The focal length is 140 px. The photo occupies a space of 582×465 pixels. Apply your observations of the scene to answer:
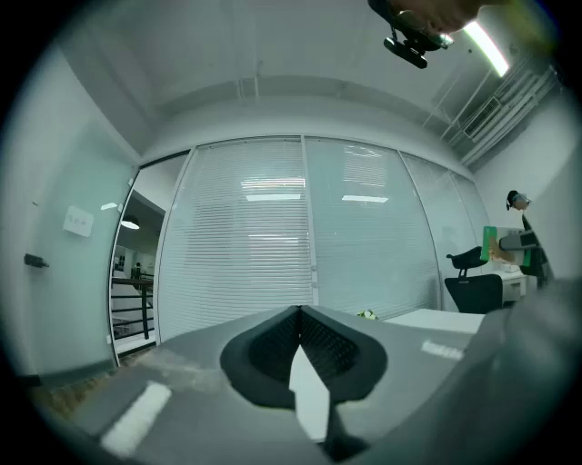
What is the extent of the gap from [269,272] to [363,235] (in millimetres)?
655

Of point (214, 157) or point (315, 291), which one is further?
point (214, 157)

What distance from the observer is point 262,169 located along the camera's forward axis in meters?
1.020

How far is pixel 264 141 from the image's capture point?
113.2cm

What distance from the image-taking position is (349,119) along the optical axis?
1.279 m

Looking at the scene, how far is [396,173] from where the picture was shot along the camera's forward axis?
3.507 feet

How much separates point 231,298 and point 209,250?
0.339 metres

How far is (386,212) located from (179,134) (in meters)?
2.352

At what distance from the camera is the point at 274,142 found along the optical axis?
1133 millimetres

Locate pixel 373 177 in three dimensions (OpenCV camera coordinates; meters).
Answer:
(0.691, -0.478, 1.027)

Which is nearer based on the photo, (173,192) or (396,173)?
(173,192)

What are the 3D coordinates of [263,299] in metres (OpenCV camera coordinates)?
(-0.166, 0.378, 0.731)

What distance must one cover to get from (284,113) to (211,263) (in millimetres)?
1681

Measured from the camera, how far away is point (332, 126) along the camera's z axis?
1205 mm

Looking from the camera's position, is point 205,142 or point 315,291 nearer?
point 315,291

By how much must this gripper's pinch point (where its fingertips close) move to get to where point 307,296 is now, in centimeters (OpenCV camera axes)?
(8.1, 31.0, 63.3)

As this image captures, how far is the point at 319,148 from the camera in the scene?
1.103 metres

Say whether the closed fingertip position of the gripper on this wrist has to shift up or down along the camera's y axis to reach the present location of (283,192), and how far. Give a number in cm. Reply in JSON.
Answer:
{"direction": "up", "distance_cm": 34.9}

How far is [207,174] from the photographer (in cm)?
100.3

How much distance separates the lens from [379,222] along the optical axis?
2.960 feet

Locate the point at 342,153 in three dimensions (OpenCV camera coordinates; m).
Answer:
(0.450, -0.717, 1.094)

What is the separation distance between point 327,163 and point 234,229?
0.890m

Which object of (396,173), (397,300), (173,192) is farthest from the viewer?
(396,173)

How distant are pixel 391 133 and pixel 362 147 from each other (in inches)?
26.15

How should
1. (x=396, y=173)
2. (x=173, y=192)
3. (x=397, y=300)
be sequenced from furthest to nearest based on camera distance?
(x=396, y=173)
(x=173, y=192)
(x=397, y=300)

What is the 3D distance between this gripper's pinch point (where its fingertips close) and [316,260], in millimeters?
718

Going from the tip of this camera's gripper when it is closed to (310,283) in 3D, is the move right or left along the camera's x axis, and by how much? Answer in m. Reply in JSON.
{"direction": "right", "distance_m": 0.098}
